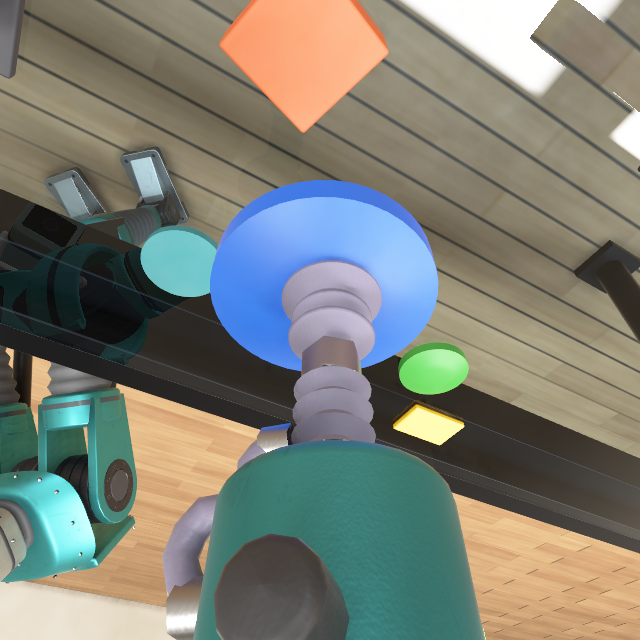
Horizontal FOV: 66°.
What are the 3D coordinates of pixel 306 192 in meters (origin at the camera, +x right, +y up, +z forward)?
(-0.003, 0.029, 0.113)

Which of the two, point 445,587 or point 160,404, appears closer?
point 445,587

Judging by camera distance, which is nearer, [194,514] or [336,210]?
[194,514]

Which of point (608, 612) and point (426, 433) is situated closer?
point (426, 433)

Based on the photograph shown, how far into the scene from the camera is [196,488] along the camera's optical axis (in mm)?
2181

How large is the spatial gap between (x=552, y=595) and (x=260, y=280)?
3.648 metres

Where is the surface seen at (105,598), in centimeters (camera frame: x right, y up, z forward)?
(-134.2, -174.2, 309.7)

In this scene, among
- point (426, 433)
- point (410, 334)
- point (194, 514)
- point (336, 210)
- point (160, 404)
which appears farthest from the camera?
point (160, 404)

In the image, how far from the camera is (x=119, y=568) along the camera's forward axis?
110.40 inches

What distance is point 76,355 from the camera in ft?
1.456

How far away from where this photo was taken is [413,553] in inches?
2.41

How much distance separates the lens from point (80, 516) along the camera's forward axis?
0.717 meters

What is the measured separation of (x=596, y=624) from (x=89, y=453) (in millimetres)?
3937

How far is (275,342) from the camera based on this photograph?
135mm

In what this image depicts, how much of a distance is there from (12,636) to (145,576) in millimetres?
760

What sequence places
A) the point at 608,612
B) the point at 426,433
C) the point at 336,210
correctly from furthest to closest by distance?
the point at 608,612, the point at 426,433, the point at 336,210

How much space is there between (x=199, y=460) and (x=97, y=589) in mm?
1711

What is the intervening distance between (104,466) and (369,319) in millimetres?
756

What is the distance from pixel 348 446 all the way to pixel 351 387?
0.028m

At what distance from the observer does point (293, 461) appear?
69mm

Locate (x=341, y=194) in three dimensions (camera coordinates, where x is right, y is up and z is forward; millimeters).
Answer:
(5, 29, 113)

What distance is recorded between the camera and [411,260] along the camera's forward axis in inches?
4.74

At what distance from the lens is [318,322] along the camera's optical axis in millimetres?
108
